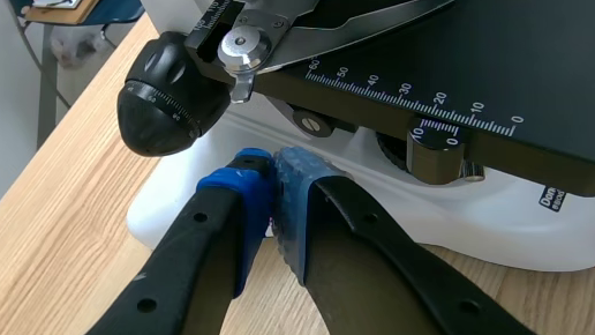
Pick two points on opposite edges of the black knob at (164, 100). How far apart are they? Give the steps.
True span ≈ 4.7 cm
Endpoints: (133, 65), (196, 137)
Apparent span = √((196 - 133)² + (137 - 65)²) = 96 px
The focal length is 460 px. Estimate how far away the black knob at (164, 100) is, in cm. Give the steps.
Depth = focal length · true span / apparent span = 460 · 4.7 / 96 = 22.5 cm
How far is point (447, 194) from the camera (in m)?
0.226
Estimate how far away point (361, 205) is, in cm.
9.8
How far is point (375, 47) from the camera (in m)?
0.136
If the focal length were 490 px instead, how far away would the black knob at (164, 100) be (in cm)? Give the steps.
Depth = focal length · true span / apparent span = 490 · 4.7 / 96 = 24.0 cm
